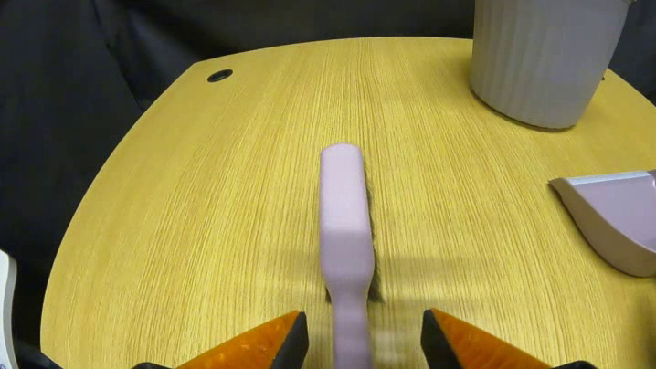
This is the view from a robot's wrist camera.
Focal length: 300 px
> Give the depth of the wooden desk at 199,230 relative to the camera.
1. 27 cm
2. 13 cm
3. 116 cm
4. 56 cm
1.
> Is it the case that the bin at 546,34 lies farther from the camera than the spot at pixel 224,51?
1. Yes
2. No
2.
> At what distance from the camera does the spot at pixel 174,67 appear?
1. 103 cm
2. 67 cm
2.
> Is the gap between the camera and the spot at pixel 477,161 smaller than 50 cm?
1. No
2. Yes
2.
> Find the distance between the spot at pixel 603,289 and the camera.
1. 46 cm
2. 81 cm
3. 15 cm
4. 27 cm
3.
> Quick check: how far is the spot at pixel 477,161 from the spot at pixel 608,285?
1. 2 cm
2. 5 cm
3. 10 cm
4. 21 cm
4.
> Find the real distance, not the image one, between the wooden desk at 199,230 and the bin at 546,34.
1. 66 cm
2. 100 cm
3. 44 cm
3.
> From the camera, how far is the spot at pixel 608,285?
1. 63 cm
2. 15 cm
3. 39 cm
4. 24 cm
2.
